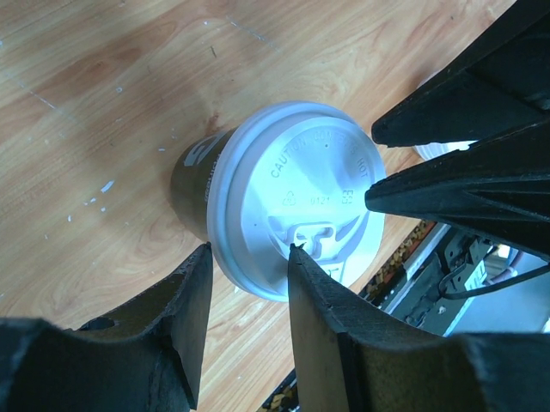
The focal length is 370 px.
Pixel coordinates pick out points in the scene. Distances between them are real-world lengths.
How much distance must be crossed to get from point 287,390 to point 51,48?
0.31m

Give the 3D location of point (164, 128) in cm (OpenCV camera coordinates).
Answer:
(-6.6, -4.7, 21.9)

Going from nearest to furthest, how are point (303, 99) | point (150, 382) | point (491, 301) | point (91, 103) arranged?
point (150, 382) → point (91, 103) → point (303, 99) → point (491, 301)

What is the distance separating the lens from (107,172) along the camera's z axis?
204 millimetres

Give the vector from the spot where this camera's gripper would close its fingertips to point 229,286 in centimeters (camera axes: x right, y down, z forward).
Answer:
(-2.2, 3.8, 11.3)

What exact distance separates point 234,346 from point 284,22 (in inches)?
9.23

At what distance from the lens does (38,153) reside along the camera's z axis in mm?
182

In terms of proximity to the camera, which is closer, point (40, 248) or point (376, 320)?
point (376, 320)

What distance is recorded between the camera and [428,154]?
0.35m

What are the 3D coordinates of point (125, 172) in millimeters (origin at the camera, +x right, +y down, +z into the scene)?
(-87, -19, 209)

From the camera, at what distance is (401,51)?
0.34 meters

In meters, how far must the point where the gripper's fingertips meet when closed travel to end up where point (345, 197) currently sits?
0.05

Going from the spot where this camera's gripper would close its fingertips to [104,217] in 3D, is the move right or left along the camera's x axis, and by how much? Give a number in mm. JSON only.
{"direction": "left", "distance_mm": 87}

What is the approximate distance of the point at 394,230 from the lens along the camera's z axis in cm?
36.5

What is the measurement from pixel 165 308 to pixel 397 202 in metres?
0.09

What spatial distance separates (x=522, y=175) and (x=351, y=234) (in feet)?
0.27

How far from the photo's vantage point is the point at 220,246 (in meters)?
0.14

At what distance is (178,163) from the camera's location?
0.724ft

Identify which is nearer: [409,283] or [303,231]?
[303,231]

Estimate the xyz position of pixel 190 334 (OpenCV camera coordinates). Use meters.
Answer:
(-0.020, 0.031, 0.088)

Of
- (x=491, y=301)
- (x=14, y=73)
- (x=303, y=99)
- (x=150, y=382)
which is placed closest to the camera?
(x=150, y=382)

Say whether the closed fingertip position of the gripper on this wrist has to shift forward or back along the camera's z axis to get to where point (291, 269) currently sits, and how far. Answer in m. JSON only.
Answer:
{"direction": "back", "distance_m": 0.020}

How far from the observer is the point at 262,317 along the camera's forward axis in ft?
0.93

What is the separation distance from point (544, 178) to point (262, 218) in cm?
8.7

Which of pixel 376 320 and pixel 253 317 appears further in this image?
pixel 253 317

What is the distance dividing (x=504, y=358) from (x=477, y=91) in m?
0.12

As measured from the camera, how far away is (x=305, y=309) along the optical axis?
10.0 cm
